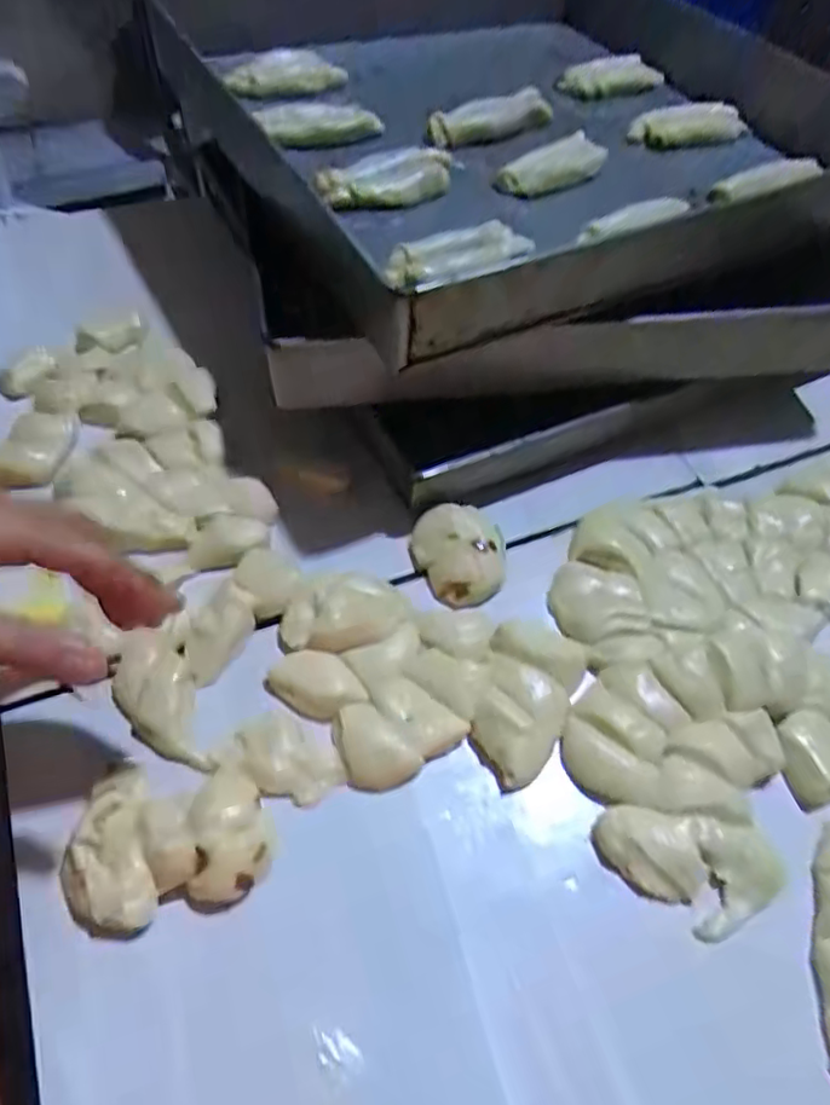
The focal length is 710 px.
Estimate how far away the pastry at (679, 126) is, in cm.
61.6
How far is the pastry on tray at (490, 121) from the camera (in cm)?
58.1
